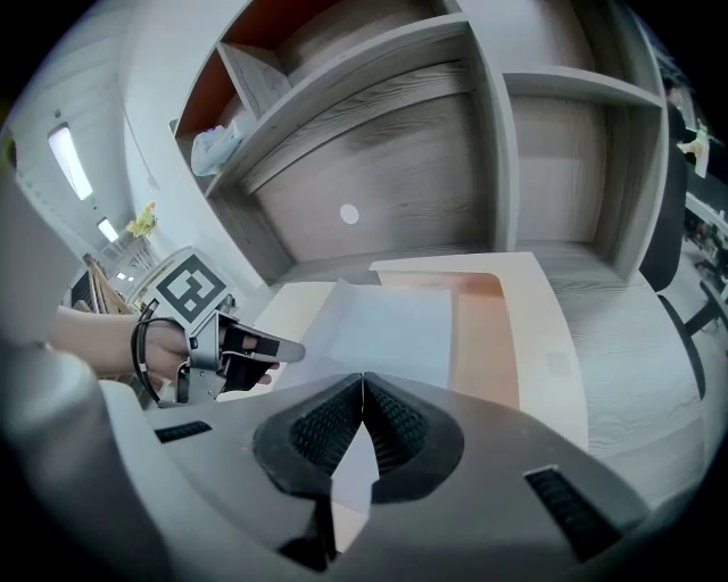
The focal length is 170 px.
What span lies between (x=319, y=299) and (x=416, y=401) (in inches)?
12.26

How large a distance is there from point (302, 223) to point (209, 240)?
78.3 centimetres

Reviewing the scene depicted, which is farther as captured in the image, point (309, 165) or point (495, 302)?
point (309, 165)

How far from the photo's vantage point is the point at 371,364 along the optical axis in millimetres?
216

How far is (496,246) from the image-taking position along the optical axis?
0.787 ft

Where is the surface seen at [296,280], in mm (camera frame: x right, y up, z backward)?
(-199, 31, -491)

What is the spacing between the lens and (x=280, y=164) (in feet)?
1.10

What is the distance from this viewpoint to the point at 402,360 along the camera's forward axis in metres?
0.21

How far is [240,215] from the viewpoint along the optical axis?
0.43 metres

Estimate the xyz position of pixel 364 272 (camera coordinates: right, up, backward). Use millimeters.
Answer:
(3, 41, -387)

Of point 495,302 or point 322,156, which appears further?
point 322,156

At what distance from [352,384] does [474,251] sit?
34.1cm

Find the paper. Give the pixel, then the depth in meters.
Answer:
(387,324), 0.256 meters

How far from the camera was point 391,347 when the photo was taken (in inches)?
8.92

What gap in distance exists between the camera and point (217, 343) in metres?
0.13

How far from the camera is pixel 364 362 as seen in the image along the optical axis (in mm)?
221

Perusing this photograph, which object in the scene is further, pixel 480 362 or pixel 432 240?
pixel 432 240

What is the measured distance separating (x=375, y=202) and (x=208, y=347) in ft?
1.23
